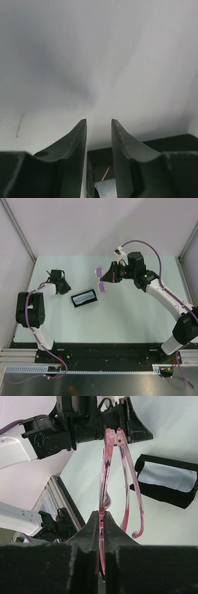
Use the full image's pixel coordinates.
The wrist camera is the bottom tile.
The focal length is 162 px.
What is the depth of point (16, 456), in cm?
30.7
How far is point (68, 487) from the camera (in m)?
0.70
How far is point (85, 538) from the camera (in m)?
0.09
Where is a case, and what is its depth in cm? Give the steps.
Location: (169, 493)
Edges: (164, 502), (172, 459)
Size in the image = sqrt((172 - 164)^2 + (502 - 459)^2) = 44 px
Physical size: about 10.8 cm
Distance = focal length * physical size / size in the image = 162 * 10.8 / 44 = 39.8 cm
